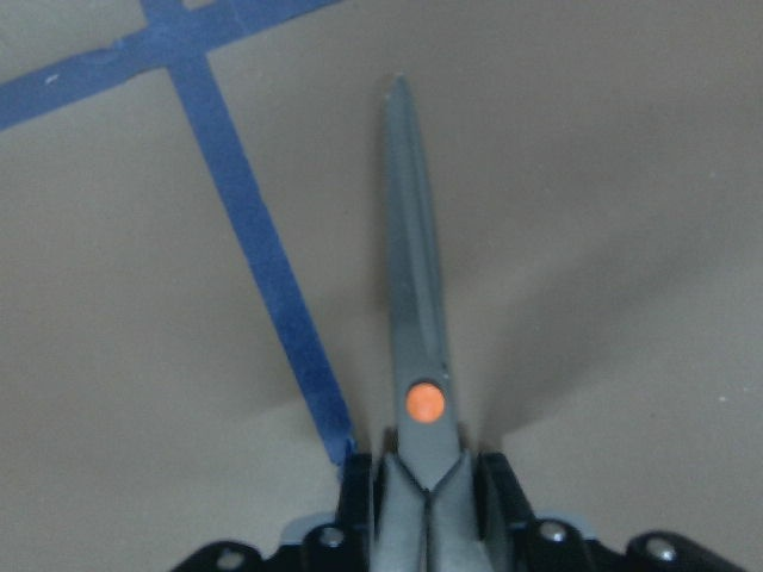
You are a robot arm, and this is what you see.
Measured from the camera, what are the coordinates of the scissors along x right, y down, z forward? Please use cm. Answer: (1.5, 5.6, 14.3)
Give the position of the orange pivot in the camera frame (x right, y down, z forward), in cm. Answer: (1.1, 2.9, 14.6)
